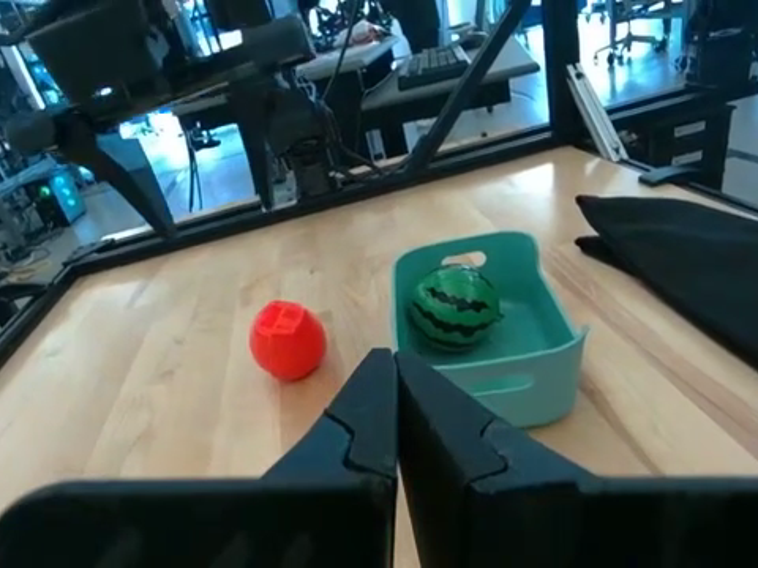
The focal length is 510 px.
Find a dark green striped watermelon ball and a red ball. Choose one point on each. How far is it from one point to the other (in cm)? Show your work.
Dark green striped watermelon ball: pixel (454, 310), depth ≈ 33.9 cm
Red ball: pixel (286, 336), depth ≈ 36.1 cm
Offset in the image plane ≈ 11.5 cm
Depth offset = 36.1 - 33.9 = 2.2 cm
Total distance = sqrt(offset in the image plane^2 + depth offset^2) = sqrt(11.5^2 + 2.2^2) = 11.7 cm
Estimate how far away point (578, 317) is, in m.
0.366
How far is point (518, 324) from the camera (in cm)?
36.8
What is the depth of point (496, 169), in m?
0.703
